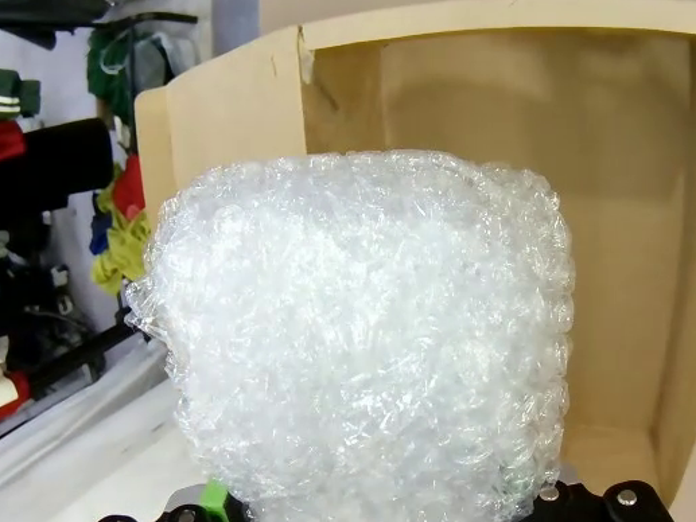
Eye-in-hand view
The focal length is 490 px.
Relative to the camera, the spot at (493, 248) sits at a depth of 8.4 centimeters.
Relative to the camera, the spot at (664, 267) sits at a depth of 23.5 centimeters.
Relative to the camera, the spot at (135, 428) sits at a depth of 137.0 centimeters.
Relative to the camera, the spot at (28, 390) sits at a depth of 110.2 centimeters.
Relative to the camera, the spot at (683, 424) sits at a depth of 19.8 centimeters.
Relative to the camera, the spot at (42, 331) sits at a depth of 200.0 centimeters.
